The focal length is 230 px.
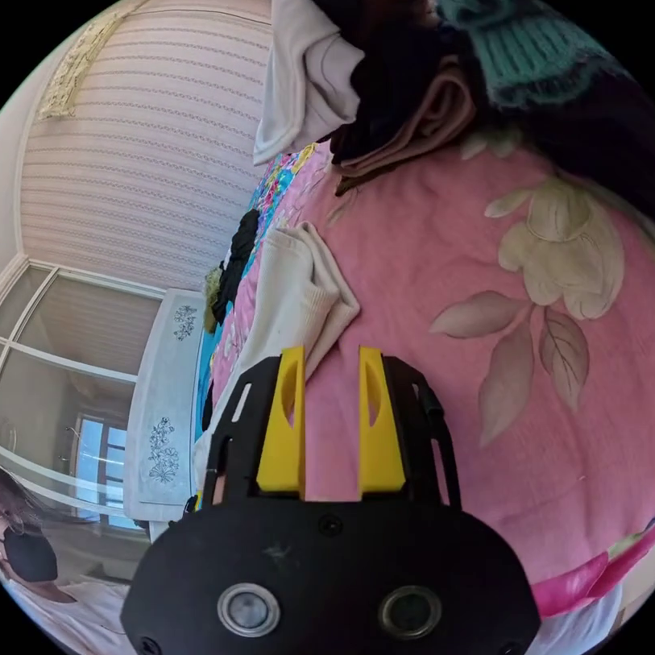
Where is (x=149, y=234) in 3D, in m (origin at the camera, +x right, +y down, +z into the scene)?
(-1.321, -0.719, 1.324)

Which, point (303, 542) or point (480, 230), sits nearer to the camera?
point (303, 542)

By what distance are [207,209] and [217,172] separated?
0.278 metres

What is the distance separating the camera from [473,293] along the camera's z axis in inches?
4.42

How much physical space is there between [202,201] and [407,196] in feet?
5.423

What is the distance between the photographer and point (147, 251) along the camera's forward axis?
1405 millimetres

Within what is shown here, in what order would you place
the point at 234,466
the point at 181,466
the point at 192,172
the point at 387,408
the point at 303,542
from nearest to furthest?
the point at 303,542, the point at 234,466, the point at 387,408, the point at 181,466, the point at 192,172

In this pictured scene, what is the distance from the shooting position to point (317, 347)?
20.2 cm

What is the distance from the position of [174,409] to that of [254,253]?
3.576 feet

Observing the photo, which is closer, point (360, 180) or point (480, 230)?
point (480, 230)

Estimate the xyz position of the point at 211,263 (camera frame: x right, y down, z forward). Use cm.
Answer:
(-93.2, -53.2, 167.0)

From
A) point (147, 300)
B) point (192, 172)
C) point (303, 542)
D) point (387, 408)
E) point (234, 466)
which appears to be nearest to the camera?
point (303, 542)

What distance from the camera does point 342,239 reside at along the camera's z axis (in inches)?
9.69

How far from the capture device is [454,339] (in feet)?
0.378

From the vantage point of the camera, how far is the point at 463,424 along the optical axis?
0.098 m

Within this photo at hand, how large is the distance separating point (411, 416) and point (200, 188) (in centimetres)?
175.8

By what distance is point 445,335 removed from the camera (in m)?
0.121

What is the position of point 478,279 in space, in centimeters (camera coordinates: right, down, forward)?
(8.5, -2.9, 11.2)

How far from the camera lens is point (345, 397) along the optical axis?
0.578 ft

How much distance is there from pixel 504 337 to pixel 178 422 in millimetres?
1509

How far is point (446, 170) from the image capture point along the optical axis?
0.141m

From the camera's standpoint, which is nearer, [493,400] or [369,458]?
[369,458]

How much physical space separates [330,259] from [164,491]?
1403 mm
